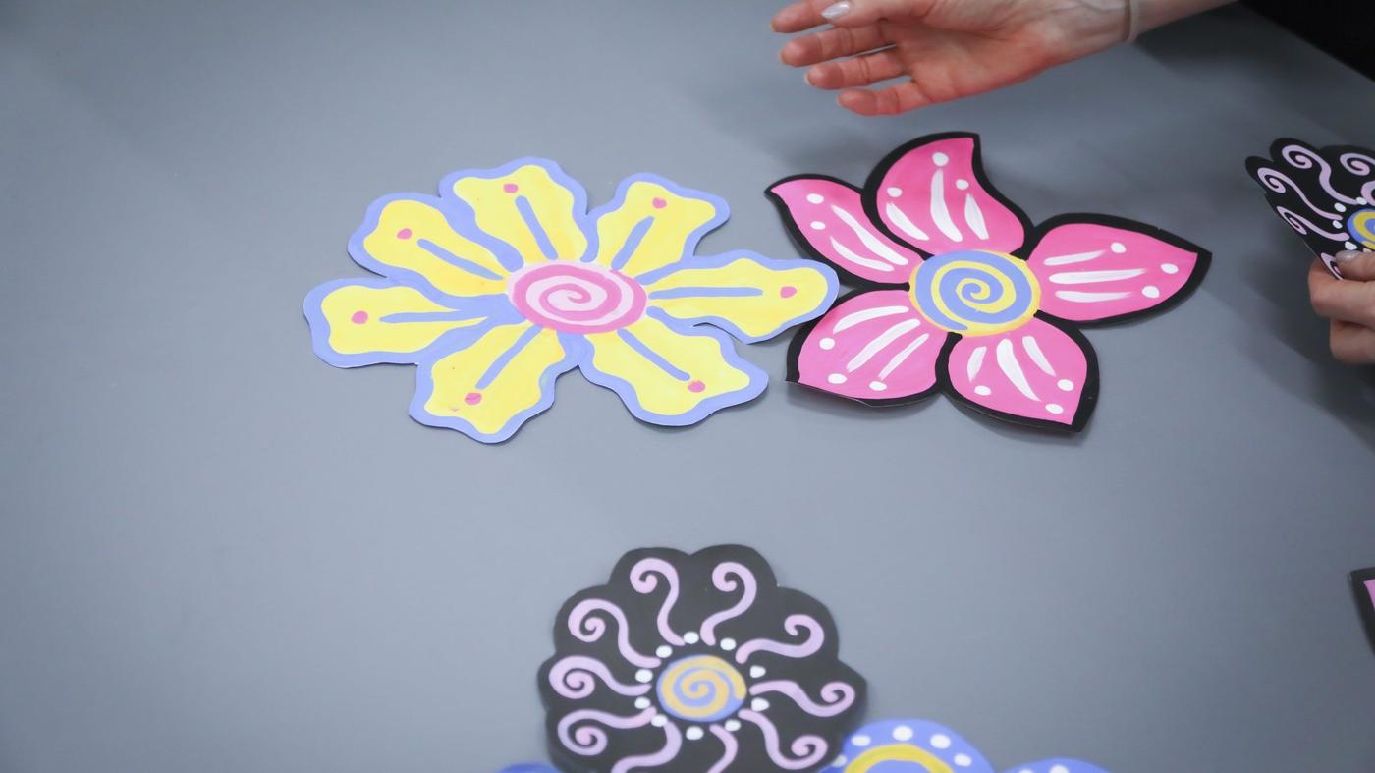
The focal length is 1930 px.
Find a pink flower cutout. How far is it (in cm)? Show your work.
Location: (971, 286)
Edges: (794, 237), (1185, 295)
Size in the image = sqrt((1185 - 794)**2 + (295 - 237)**2) = 395 px
Physical size ~ 19.3 cm
Distance = focal length * physical size / size in the image = 1930 * 19.3 / 395 = 94.3 cm
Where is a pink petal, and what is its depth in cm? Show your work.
Location: (1113, 270)
Edges: (1031, 271), (1206, 265)
Size in the image = sqrt((1206 - 1031)**2 + (271 - 265)**2) = 175 px
Physical size ~ 8.6 cm
Distance = focal length * physical size / size in the image = 1930 * 8.6 / 175 = 94.8 cm
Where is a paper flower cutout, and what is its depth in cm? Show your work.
Location: (557, 299)
Edges: (309, 295), (829, 303)
Size in the image = sqrt((829 - 309)**2 + (303 - 295)**2) = 520 px
Physical size ~ 24.6 cm
Distance = focal length * physical size / size in the image = 1930 * 24.6 / 520 = 91.3 cm
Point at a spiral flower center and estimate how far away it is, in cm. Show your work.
Location: (577, 298)
Edges: (506, 291), (643, 304)
Size in the image = sqrt((643 - 506)**2 + (304 - 291)**2) = 138 px
Physical size ~ 6.5 cm
Distance = focal length * physical size / size in the image = 1930 * 6.5 / 138 = 90.9 cm
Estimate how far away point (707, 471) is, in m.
0.849
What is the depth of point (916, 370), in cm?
89.5
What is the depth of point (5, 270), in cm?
89.5
